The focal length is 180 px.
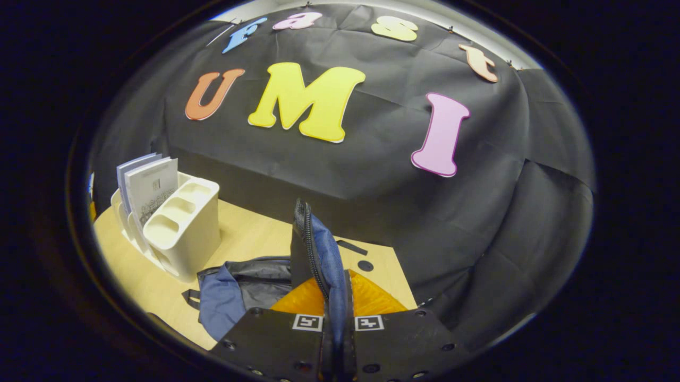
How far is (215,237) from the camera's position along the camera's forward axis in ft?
1.217

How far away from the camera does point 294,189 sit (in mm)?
548

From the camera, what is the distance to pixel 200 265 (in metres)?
0.288

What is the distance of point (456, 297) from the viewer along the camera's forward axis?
538mm

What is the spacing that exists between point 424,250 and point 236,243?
2.149 ft

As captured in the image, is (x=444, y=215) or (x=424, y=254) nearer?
(x=444, y=215)

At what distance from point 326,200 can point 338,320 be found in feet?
1.603

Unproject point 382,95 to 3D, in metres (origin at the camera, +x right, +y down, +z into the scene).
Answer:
(0.142, -0.389, 0.418)

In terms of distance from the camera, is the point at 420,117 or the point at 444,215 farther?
the point at 444,215

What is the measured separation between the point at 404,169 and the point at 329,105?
316mm

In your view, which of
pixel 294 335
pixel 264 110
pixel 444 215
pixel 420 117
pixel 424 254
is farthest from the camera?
pixel 424 254

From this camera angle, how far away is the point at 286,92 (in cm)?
44.2

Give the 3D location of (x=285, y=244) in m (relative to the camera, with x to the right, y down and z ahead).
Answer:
(-0.161, 0.133, 0.518)

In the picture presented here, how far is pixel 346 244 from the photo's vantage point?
60.4 cm

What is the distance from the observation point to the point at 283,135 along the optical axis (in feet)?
1.629

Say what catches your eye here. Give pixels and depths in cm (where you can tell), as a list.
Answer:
- blue fabric schoolbag (234,289): 27.9 cm
- cream plastic bookshelf organiser (178,233)

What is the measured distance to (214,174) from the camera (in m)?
0.561

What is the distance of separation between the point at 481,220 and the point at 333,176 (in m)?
0.570
